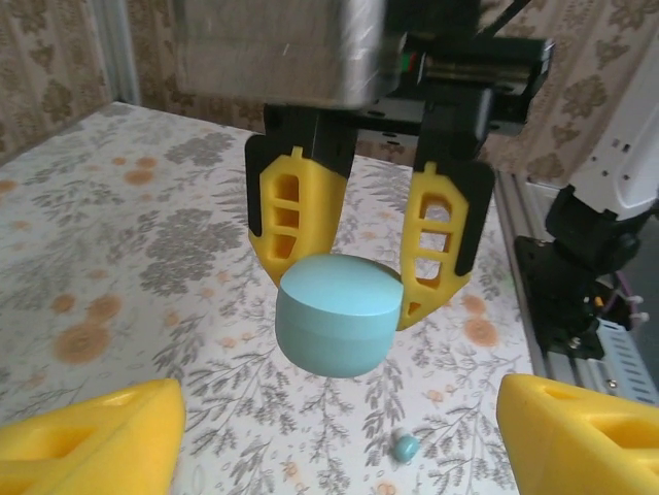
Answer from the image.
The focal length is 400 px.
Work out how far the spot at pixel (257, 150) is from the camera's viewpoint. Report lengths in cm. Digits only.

14.2

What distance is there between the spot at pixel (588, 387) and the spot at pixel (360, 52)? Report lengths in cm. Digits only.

45.6

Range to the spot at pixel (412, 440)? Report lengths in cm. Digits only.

32.8

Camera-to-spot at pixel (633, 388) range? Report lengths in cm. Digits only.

41.5

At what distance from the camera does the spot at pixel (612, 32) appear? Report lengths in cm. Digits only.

58.7

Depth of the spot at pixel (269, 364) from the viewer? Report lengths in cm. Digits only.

37.5

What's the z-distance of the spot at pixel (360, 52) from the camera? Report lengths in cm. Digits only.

6.9

